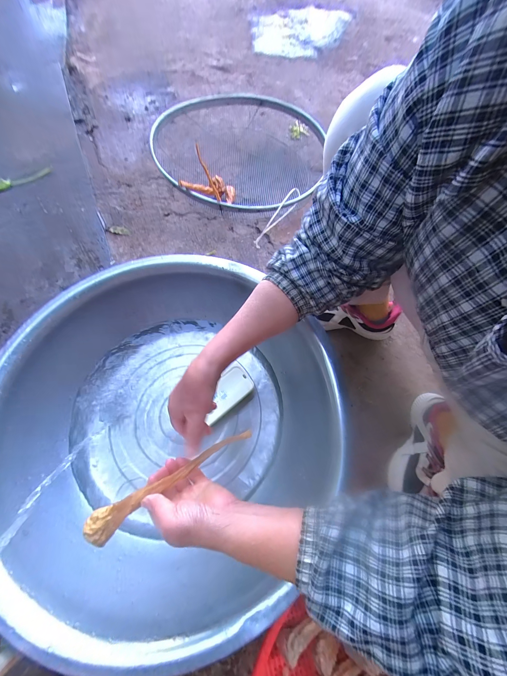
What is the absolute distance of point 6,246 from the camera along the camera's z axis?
66.0 cm

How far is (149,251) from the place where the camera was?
0.690 meters

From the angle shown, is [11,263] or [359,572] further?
[11,263]

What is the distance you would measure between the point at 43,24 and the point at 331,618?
2.436m

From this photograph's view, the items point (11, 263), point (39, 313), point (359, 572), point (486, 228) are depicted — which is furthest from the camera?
point (11, 263)

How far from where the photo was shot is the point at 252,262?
2.168ft

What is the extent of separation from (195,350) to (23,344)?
0.957 feet

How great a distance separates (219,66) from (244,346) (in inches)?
55.65

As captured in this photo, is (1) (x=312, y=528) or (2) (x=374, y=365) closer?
(1) (x=312, y=528)

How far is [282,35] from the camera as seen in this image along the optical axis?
3.835 ft

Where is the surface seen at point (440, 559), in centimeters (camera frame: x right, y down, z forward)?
(13.4, 15.9, 17.6)

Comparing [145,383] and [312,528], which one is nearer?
[312,528]

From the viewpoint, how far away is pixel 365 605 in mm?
179

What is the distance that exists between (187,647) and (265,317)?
0.380m

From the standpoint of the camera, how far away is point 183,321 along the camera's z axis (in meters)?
0.562

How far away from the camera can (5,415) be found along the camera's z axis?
37.5 cm

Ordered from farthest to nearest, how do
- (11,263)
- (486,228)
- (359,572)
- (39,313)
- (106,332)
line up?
(11,263)
(106,332)
(39,313)
(359,572)
(486,228)

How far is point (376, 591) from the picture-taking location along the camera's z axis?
17.7 cm

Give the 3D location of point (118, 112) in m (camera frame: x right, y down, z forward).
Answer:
(-0.519, -0.866, 0.937)

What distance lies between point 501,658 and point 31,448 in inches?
22.25

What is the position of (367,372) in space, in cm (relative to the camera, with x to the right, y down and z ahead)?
(26.4, 7.9, 56.5)

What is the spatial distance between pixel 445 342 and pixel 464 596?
0.563 ft

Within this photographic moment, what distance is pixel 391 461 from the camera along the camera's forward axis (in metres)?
0.486
